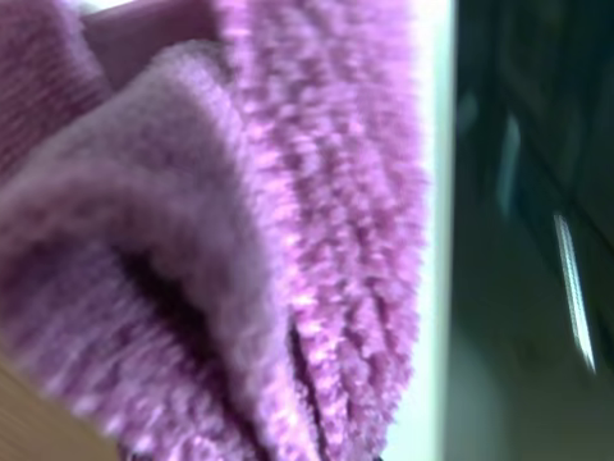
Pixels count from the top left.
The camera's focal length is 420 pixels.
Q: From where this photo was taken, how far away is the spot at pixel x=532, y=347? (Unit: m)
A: About 0.887 m from the camera.
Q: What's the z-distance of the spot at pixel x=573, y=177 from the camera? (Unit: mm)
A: The camera is 882 mm from the spot at pixel x=573, y=177.
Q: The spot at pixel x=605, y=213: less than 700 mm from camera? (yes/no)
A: no
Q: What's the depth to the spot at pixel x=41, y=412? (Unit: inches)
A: That's 12.9 in.
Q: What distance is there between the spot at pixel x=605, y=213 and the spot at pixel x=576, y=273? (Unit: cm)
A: Around 13.3 cm, point to point.
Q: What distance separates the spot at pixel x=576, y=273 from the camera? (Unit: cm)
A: Roughly 87.7 cm.
